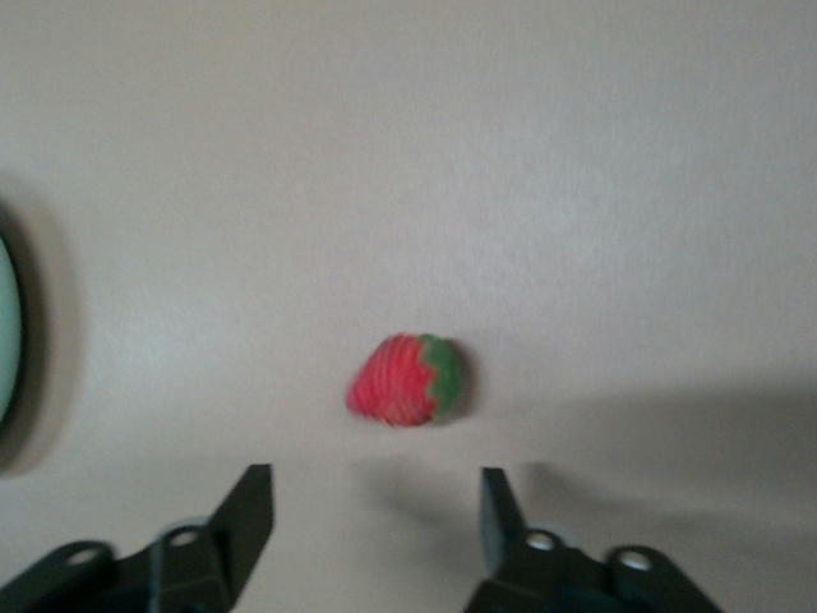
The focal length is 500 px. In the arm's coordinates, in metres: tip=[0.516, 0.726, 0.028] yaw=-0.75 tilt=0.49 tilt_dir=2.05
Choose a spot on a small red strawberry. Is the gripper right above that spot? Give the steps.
Small red strawberry: at (410, 382)
Going straight down, the gripper lands at: (416, 466)
Error right in the picture ≈ 0.006 m
Error up in the picture ≈ 0.034 m
Picture right, in the arm's axes = (cos(yaw), sin(yaw)) = (cos(-0.75), sin(-0.75)) = (0.732, -0.682)
Picture up, in the arm's axes = (-sin(yaw), cos(yaw)) = (0.682, 0.732)
Move = error right × picture right + error up × picture up = 0.006 × (0.732, -0.682) + 0.034 × (0.682, 0.732) = (0.028, 0.021) m
Target = tip + move = (0.516, 0.726) + (0.028, 0.021) = (0.544, 0.747) m
Length of the move = √(0.028² + 0.021²) = 0.035 m
Lined up (within 0.02 m)? 0.035 ≥ 0.02, so no
